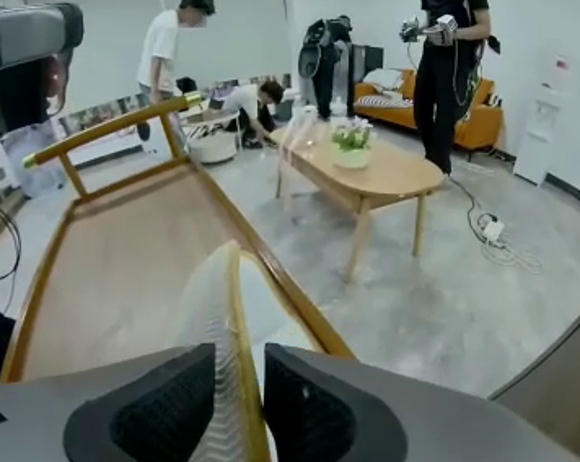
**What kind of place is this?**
An indoor room with a grey floor

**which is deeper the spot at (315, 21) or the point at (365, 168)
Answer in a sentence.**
Of the pair the spot at (315, 21) and the point at (365, 168), the one farther out is the spot at (315, 21).

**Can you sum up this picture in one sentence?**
A gripper holds a pale, yellow-edged piece of material in a room where several people are standing or crouching around a wooden table with flowers on it.

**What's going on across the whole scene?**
In the foreground, dark gripper fingers hold a pale item with a yellow edge near a wooden-framed piece of furniture. Beyond it, a wooden table holds a pot of flowers, and an orange sofa stands by the wall. Several people are in the room, and one of them is wearing equipment on their hands with cables attached.

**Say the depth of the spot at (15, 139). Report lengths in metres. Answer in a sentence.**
The estimated depth of the spot at (15, 139) from the camera is 1.692 meters.

